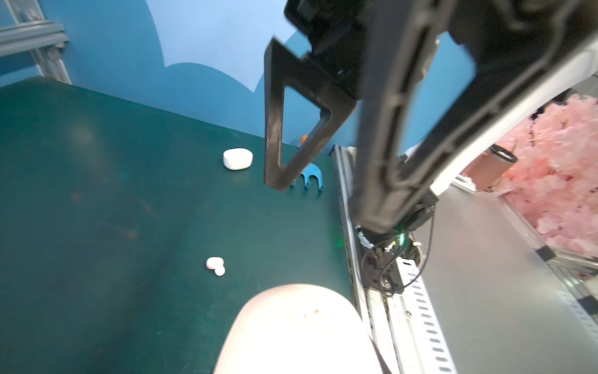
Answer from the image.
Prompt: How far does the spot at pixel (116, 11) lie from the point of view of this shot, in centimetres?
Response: 45.9 centimetres

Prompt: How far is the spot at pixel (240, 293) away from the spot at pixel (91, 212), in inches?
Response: 9.4 inches

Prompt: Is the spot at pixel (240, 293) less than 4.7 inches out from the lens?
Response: No

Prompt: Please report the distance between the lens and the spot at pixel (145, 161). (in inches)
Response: 15.2 inches

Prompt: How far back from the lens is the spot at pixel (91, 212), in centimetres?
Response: 29.0 centimetres

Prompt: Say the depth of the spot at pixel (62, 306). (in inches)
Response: 8.2 inches

